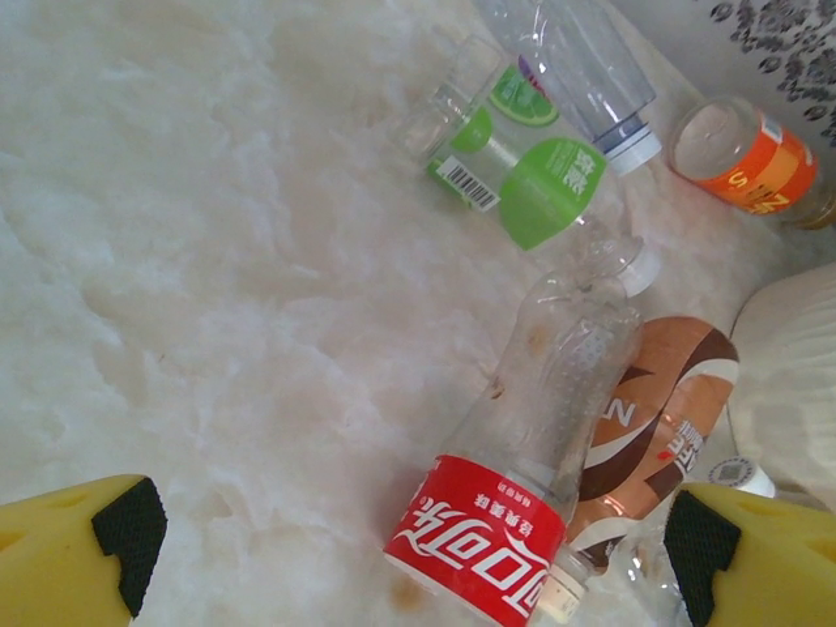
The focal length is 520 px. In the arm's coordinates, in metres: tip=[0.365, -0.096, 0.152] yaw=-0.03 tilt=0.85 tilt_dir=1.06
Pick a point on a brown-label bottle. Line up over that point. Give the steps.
Brown-label bottle: at (660, 417)
Spot straight below the gripper: (256, 480)
Gap right in the image ~ 0.174 m
Gap up in the image ~ 0.029 m
Image right, in the arm's axes = (cos(yaw), sin(yaw)) = (cos(-0.03), sin(-0.03)) = (1.000, -0.030)
Image up, in the arm's axes = (-sin(yaw), cos(yaw)) = (0.030, 1.000)
Move = gap right * image right + gap up * image up = 0.174 * (1.000, -0.030) + 0.029 * (0.030, 1.000) = (0.175, 0.024) m
Target = tip + move = (0.365, -0.096) + (0.175, 0.024) = (0.540, -0.072) m
Distance to move = sqrt(0.175**2 + 0.024**2) = 0.177 m
Already lined up (within 0.02 m)? 0.177 >= 0.02, so no
